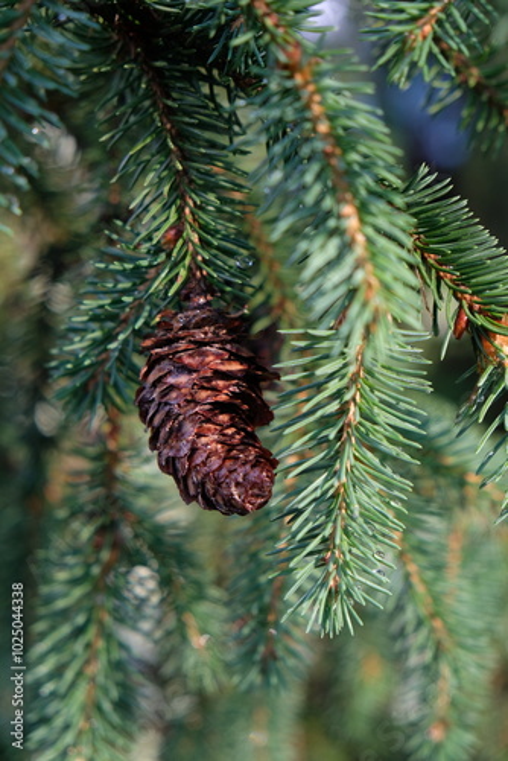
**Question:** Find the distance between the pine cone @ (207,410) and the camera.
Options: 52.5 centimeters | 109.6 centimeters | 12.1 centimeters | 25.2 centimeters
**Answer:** 25.2 centimeters

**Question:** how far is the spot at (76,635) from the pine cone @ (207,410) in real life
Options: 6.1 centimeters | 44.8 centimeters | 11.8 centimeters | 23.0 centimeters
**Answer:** 11.8 centimeters

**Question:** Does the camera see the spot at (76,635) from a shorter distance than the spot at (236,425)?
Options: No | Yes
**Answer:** No

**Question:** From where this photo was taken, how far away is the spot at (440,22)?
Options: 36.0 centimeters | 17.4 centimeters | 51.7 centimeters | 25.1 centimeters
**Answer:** 25.1 centimeters

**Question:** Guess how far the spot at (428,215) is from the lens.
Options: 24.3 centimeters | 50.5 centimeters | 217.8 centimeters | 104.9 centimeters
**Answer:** 24.3 centimeters

